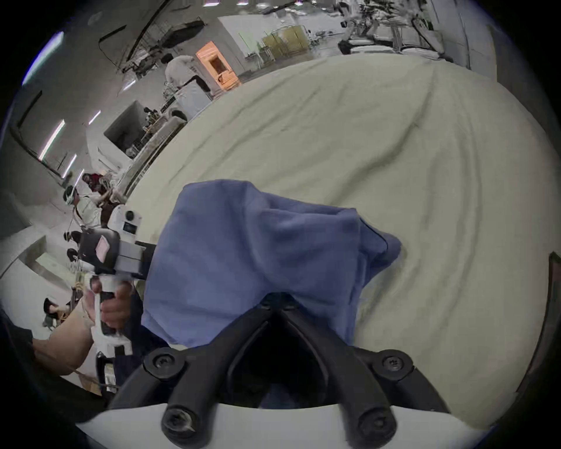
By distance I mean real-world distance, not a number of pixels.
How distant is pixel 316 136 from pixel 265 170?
8.3cm

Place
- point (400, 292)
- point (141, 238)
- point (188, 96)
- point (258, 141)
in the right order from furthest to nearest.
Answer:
point (188, 96) > point (141, 238) > point (258, 141) > point (400, 292)

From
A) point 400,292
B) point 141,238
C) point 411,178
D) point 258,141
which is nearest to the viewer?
point 400,292

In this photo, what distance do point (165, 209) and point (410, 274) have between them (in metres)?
0.41

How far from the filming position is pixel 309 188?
0.16m

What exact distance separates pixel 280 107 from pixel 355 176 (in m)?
0.27

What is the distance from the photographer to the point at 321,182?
16.1cm

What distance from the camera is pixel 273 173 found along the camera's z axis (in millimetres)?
198

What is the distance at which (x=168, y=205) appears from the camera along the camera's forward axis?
0.30 meters

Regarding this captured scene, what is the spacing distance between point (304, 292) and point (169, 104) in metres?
3.15

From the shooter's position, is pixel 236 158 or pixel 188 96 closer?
pixel 236 158

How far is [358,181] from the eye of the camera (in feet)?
0.47

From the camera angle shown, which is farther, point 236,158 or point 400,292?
point 236,158

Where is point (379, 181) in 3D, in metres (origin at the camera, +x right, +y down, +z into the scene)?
(0.092, -0.040, 0.133)

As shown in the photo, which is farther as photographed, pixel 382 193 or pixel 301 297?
pixel 382 193

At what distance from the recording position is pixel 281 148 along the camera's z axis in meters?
0.22

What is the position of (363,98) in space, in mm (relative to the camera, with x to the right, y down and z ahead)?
(144, -219, 209)

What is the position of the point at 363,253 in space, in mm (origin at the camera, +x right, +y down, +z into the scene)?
(57, 19, 103)

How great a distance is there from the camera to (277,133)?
24.4cm

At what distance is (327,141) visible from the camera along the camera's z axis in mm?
186

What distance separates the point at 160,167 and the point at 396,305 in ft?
2.70

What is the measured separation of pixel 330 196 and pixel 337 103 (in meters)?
0.21

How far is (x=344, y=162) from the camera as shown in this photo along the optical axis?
16.0cm
